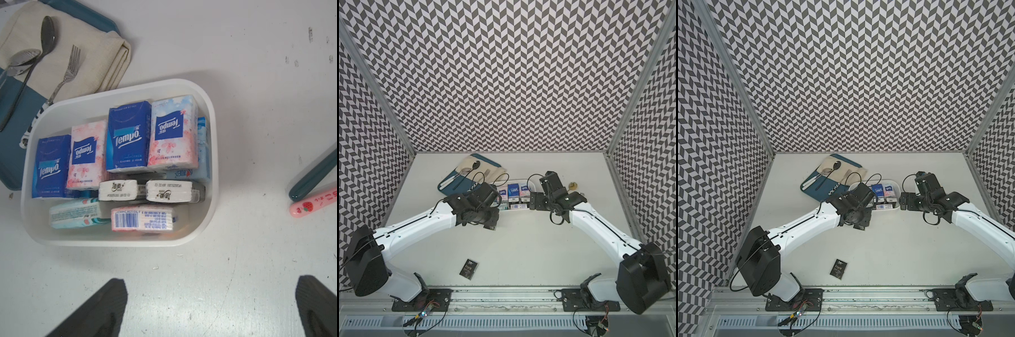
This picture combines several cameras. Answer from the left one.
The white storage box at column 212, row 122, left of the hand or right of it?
Right, no doubt.
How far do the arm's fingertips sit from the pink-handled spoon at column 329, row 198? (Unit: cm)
Around 18.4 cm, I'd say.
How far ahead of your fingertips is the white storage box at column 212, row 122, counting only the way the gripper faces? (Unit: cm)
12.9 cm from the fingertips.
